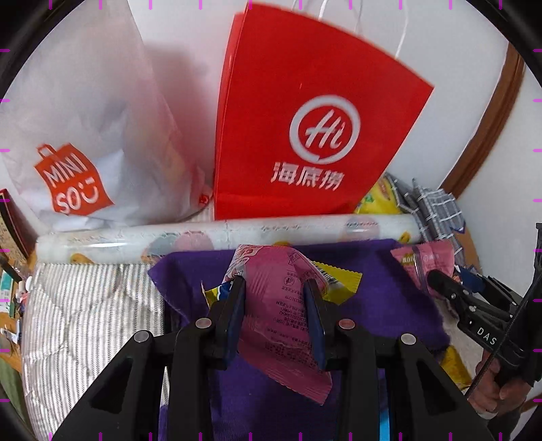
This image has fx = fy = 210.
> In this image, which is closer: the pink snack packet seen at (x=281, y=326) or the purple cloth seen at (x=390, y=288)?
The pink snack packet.
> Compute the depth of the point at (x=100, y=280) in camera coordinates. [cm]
17.9 cm.
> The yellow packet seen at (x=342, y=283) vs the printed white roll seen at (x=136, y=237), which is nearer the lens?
The yellow packet.
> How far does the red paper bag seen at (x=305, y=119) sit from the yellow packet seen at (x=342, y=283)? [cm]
16.4 cm.
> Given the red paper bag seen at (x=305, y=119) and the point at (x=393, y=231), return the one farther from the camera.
The point at (x=393, y=231).
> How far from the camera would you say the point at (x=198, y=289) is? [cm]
20.6 cm.
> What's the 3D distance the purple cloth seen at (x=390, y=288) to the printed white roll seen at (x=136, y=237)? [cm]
34.0 cm.
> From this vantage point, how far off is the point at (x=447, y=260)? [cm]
15.1 cm.
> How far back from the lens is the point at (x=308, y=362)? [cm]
9.1 cm.
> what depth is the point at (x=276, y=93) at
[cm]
16.6 cm.
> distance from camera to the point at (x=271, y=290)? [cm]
10.7 cm.
